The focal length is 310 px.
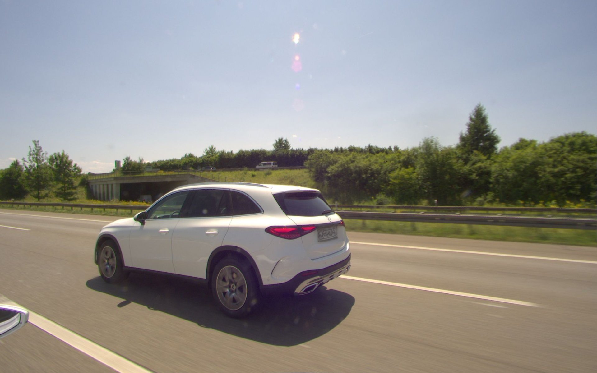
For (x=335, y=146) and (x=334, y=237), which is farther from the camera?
(x=335, y=146)

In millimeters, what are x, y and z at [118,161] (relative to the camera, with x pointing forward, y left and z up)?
(75424, 44648, 7237)

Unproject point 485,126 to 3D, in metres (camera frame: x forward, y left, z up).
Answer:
(32.51, -19.83, 6.77)

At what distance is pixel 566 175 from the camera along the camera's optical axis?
26244 mm

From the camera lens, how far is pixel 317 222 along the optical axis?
3289 mm

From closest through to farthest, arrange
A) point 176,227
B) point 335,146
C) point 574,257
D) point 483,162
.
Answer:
point 176,227, point 574,257, point 483,162, point 335,146

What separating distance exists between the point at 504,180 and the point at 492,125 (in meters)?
8.75

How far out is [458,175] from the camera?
30015mm

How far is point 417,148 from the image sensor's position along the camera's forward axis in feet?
119

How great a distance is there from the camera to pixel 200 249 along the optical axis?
399cm

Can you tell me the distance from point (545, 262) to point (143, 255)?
808 cm

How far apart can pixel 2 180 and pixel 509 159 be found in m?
90.8

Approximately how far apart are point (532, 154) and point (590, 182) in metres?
4.92

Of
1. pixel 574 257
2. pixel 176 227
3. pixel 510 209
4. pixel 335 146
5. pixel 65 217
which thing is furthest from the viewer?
pixel 335 146

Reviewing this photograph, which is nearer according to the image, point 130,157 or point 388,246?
point 388,246

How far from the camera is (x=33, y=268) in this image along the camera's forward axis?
246 inches

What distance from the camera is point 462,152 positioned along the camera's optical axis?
32.7 m

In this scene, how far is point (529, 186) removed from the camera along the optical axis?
26.5 meters

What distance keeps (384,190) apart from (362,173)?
12.3 ft

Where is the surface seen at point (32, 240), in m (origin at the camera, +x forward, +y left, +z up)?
(10.11, 8.83, -1.55)

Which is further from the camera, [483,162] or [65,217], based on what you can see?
[483,162]

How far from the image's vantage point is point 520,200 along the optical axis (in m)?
26.7

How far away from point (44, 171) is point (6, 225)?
146ft
